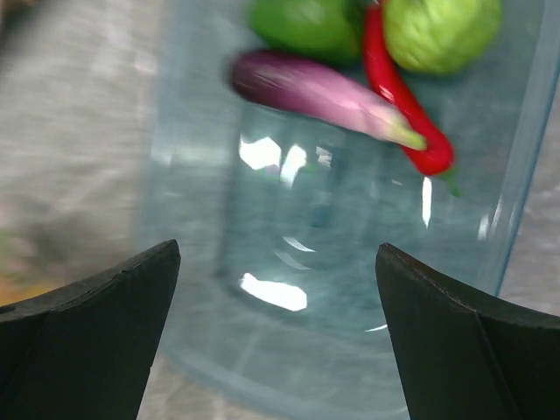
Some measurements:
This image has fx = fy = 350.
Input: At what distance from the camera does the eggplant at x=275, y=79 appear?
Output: 26.4 cm.
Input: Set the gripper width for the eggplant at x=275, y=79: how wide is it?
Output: 3.5 cm.
